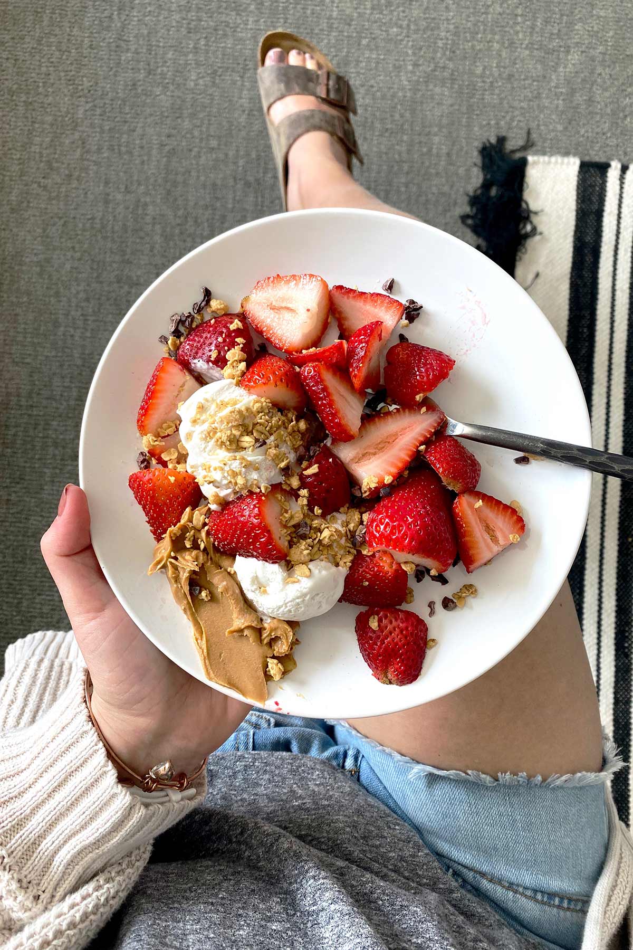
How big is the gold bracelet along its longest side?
7.3 centimetres
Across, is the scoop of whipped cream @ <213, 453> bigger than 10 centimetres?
no
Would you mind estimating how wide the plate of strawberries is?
23.8 centimetres
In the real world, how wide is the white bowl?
23.9 centimetres
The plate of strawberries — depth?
45.9 centimetres
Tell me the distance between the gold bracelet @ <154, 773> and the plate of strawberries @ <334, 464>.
17.9 centimetres
